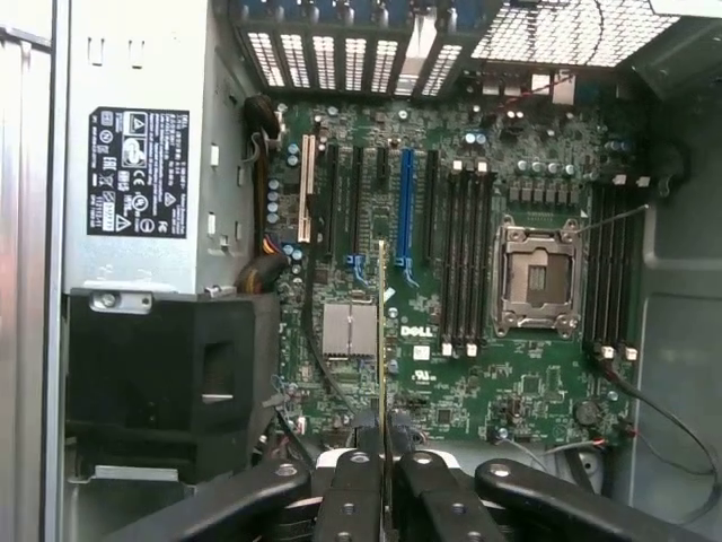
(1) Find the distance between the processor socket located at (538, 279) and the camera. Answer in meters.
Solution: 0.38
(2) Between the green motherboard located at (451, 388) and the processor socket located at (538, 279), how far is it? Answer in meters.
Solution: 0.12
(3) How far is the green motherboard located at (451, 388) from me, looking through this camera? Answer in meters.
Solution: 0.38
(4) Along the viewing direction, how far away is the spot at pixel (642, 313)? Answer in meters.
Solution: 0.38
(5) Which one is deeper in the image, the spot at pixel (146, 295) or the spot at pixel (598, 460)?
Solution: spot at pixel (598, 460)
